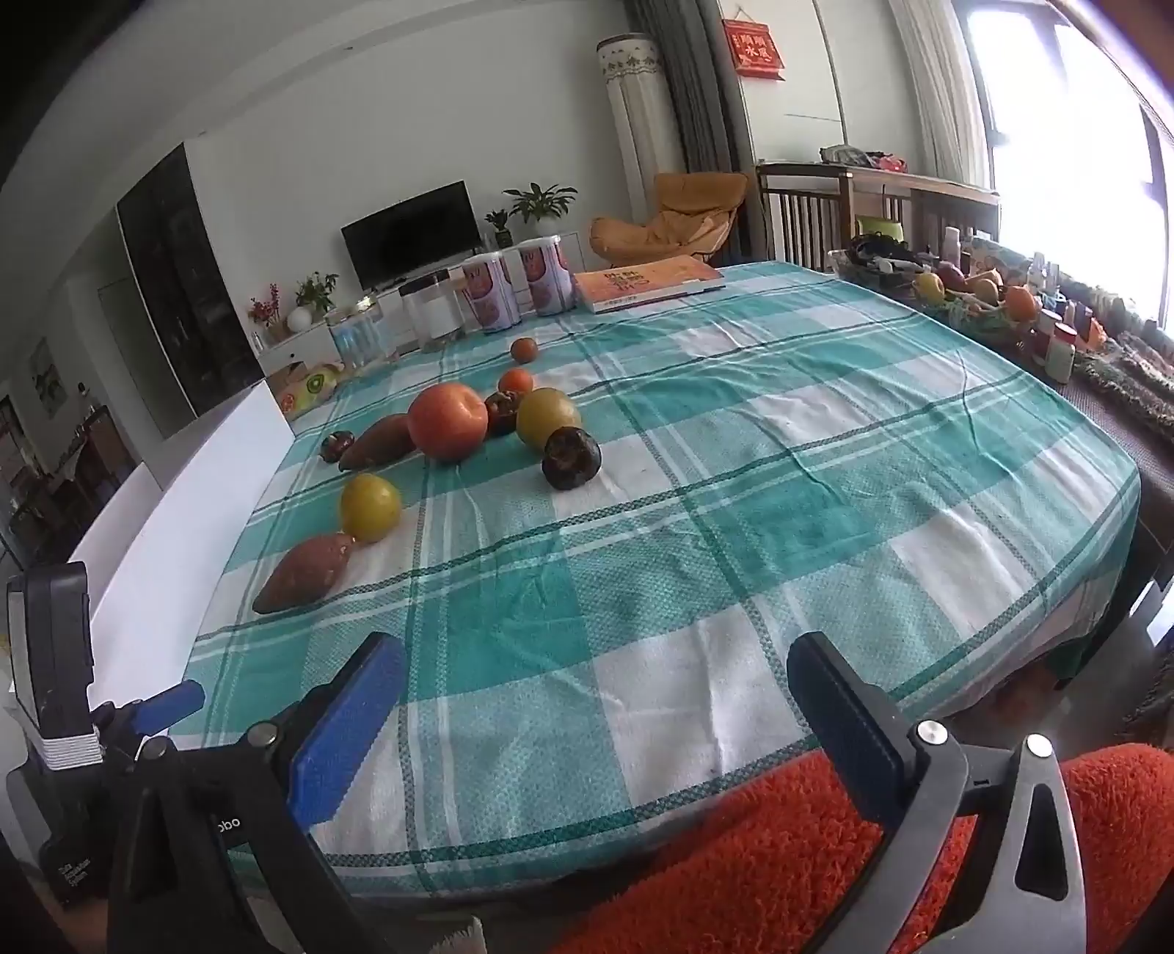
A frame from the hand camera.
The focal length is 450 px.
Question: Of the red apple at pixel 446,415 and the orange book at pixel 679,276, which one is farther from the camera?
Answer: orange book

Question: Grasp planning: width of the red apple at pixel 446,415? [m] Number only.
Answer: 0.063

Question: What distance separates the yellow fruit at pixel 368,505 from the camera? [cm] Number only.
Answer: 28.7

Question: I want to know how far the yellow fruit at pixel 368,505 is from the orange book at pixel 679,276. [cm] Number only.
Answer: 54.5

